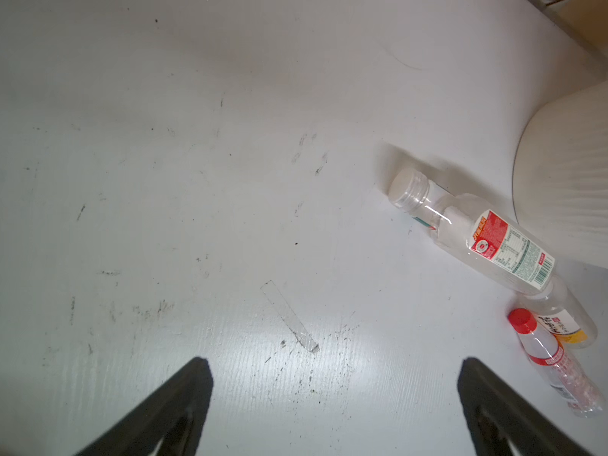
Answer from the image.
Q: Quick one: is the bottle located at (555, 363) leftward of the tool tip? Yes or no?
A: No
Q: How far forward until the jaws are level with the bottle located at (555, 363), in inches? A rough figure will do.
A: 7 inches
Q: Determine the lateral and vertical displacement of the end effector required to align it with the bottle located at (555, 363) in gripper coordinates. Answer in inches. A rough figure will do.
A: 12 inches right, then 9 inches down
